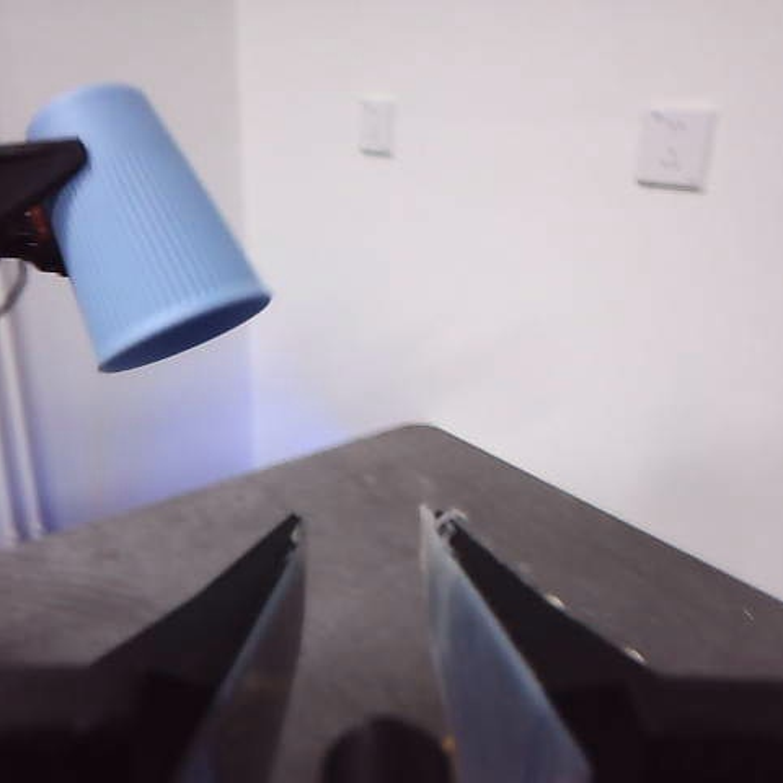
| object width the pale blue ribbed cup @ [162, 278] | 0.061 m |
